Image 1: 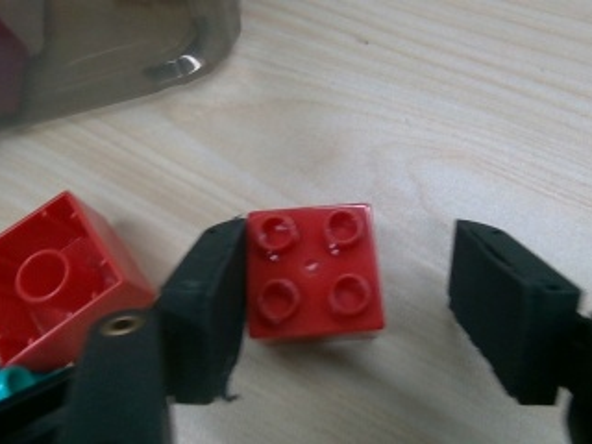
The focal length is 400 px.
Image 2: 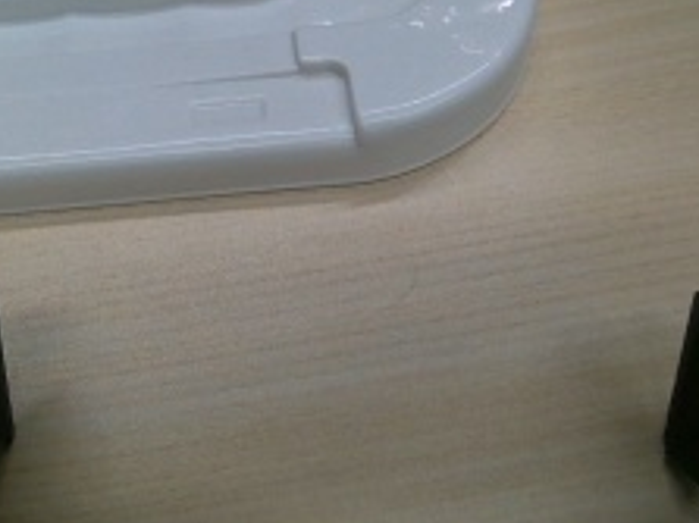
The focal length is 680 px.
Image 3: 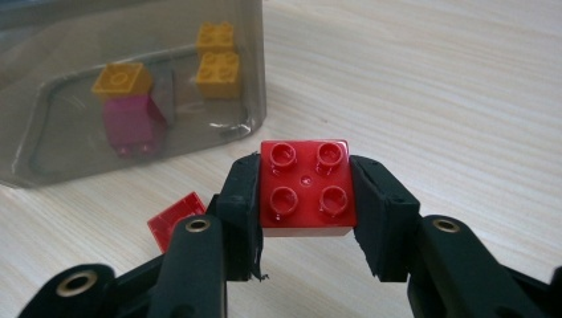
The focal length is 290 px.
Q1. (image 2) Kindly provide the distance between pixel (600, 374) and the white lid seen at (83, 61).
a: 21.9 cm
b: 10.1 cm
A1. b

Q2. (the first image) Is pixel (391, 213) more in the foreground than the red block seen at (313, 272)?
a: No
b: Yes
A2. a

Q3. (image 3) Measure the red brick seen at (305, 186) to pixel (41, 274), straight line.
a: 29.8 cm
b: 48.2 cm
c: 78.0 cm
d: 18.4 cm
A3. d

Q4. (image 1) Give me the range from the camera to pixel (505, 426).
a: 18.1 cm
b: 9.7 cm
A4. b

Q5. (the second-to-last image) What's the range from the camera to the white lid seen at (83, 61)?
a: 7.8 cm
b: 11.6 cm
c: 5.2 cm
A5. b

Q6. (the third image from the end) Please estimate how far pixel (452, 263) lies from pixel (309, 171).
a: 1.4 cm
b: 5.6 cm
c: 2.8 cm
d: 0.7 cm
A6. b

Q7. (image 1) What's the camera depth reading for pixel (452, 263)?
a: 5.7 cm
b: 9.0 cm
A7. b

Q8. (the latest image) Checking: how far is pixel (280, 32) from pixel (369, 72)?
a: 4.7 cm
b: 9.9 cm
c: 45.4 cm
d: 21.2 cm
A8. b

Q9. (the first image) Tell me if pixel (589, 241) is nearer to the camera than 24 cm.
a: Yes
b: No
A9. a

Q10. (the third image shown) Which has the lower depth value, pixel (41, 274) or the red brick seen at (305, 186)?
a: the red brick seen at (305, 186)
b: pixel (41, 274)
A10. a

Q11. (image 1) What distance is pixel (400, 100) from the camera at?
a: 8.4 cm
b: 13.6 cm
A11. b

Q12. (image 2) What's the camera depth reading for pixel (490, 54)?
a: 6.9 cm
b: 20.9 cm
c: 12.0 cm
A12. c

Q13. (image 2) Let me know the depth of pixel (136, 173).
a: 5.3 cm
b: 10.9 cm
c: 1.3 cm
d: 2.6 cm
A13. b

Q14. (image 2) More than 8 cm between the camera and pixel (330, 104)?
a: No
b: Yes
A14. b

